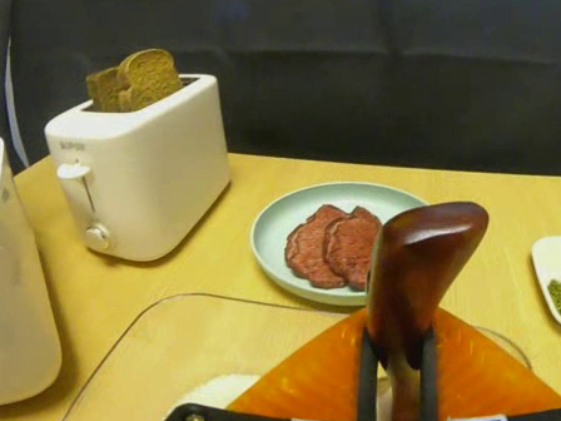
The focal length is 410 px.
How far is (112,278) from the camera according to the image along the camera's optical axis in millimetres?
416

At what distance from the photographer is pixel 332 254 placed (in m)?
0.391

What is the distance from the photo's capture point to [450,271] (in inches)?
3.82

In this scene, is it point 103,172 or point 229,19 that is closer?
point 103,172

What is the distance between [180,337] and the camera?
13.45 inches

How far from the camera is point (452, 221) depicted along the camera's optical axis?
90 millimetres

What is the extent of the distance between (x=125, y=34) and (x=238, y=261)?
587mm

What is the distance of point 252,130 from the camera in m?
0.736

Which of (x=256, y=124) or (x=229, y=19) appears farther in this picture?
(x=256, y=124)

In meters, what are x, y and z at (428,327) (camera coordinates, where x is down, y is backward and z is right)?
(0.044, -0.118, 0.044)

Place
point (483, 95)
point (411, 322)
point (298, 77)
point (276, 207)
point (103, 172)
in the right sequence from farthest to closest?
point (298, 77), point (483, 95), point (276, 207), point (103, 172), point (411, 322)

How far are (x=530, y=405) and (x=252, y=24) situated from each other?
698mm

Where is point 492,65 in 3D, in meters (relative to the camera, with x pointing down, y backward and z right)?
(-0.258, -0.531, 0.332)

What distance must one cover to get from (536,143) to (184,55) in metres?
0.669

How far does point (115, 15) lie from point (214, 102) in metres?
0.444

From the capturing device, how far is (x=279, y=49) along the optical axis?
24.99 inches

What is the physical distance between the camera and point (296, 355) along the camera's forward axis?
11.9 centimetres
